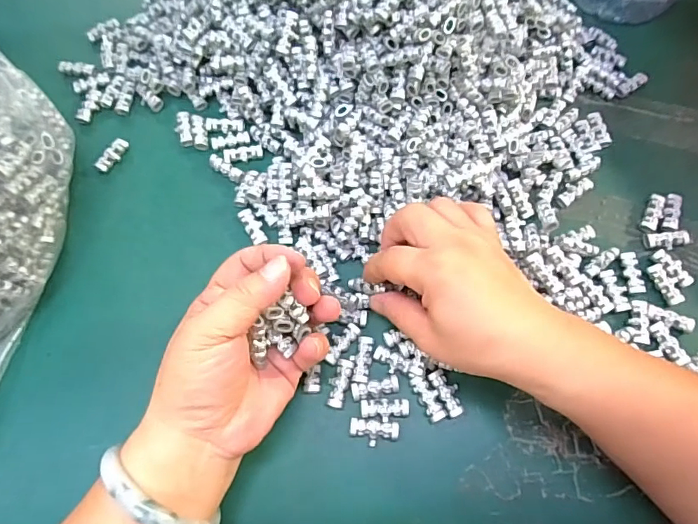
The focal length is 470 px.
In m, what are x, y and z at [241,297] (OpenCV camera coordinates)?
(-0.051, 0.017, 0.224)

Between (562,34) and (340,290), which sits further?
(562,34)

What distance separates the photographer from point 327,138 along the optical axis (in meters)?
0.349

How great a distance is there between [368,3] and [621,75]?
0.219 meters

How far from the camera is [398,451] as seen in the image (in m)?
0.285

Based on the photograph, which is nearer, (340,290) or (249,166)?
(340,290)

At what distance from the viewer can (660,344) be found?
1.002 feet

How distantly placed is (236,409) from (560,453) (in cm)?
19.8

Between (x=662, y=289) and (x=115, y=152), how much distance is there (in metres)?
0.415

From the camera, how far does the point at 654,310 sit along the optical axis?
0.312 metres

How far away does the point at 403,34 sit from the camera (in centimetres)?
33.5

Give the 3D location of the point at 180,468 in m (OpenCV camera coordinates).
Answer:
(-0.080, 0.098, 0.223)

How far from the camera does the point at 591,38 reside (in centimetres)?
40.8

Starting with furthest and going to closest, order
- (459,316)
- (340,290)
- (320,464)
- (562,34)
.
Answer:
(562,34) → (340,290) → (320,464) → (459,316)

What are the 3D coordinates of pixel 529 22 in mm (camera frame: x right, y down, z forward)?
(148, -196, 379)

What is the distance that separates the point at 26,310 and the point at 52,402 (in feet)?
0.211

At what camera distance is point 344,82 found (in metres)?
0.355

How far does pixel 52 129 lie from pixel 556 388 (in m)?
0.371

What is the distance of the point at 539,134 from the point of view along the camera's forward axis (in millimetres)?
367

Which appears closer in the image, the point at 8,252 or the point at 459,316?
the point at 459,316

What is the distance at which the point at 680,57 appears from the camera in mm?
405

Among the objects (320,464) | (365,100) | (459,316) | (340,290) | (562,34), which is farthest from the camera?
(562,34)

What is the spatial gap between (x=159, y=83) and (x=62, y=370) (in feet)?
0.770
